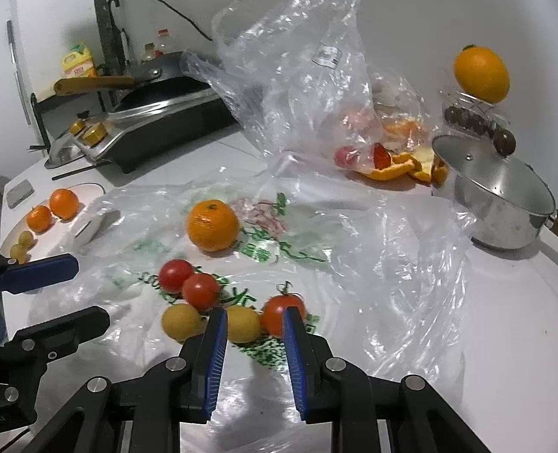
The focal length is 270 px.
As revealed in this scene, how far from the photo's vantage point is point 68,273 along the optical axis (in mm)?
129

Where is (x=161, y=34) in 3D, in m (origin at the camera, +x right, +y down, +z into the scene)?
(-0.353, -0.626, 0.622)

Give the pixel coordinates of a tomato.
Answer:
(279, 311)

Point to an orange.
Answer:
[482,74]

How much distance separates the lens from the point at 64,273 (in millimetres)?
127

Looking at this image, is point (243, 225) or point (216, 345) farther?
point (243, 225)

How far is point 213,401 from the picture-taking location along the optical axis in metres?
0.07

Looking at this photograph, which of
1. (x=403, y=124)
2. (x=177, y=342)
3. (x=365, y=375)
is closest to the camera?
(x=365, y=375)

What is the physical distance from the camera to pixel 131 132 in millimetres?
323

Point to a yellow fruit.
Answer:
[243, 323]

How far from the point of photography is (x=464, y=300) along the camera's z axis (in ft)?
0.57

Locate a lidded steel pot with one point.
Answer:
(494, 204)

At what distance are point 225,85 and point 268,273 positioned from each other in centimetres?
34.7

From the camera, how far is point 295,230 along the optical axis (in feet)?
0.69

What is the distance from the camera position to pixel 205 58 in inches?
16.86

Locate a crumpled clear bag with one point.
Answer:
(301, 71)

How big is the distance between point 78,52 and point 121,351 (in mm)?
1280

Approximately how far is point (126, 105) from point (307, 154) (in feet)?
1.26

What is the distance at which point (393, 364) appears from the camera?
13.6 cm

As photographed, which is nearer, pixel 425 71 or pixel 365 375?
pixel 365 375

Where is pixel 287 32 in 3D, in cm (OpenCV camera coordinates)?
(1.6, -23.7, 26.0)
